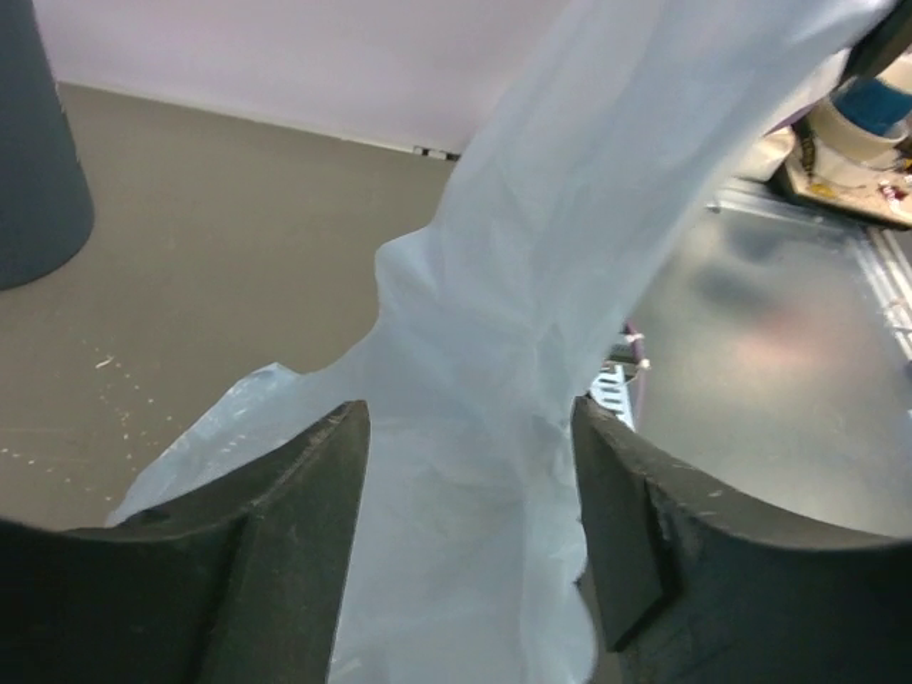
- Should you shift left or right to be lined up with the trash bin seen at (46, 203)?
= left
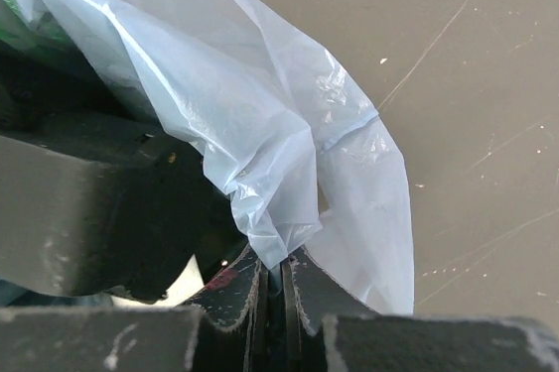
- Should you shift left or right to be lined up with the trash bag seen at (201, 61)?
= left
